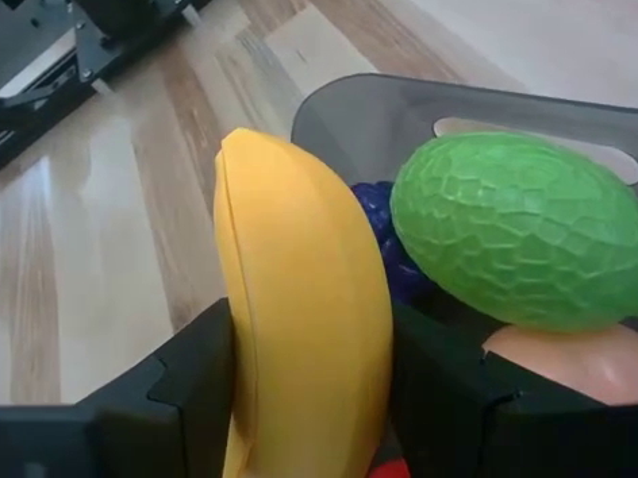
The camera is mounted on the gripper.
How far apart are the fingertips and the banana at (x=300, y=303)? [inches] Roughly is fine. Approximately 1 in
